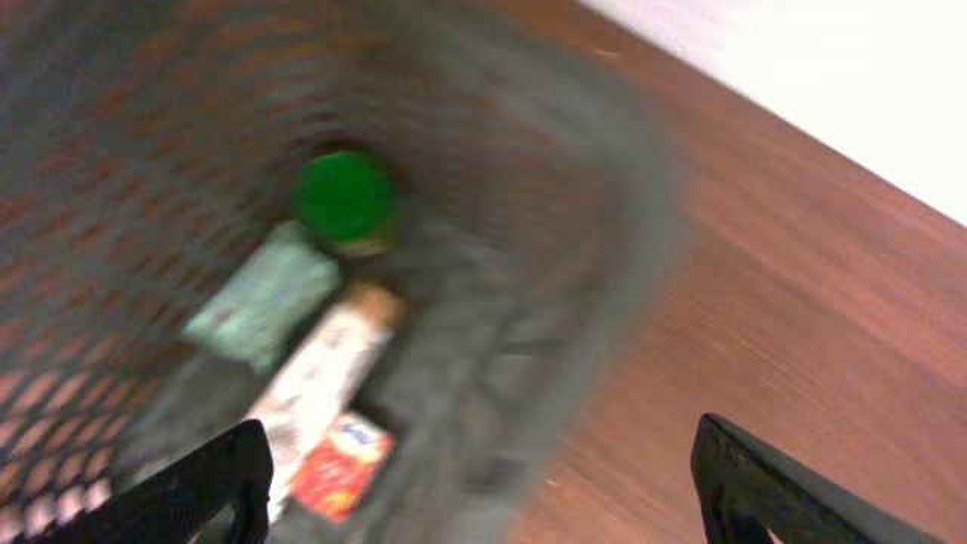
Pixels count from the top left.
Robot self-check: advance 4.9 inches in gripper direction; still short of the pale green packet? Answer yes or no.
yes
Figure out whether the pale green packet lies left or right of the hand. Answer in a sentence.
For the pale green packet, it's left.
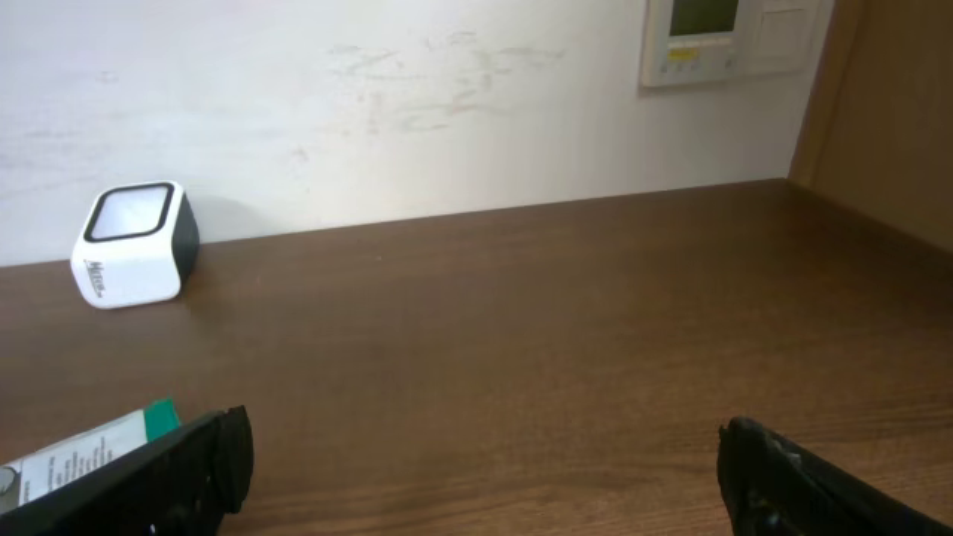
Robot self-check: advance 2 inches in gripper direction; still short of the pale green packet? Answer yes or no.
yes
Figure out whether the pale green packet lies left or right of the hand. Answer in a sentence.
For the pale green packet, it's left.
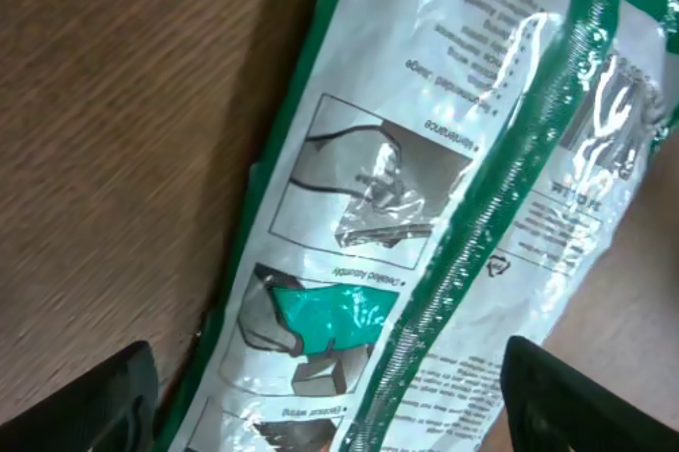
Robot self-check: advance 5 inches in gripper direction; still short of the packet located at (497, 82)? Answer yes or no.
no
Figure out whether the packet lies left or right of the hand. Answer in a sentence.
For the packet, it's right.
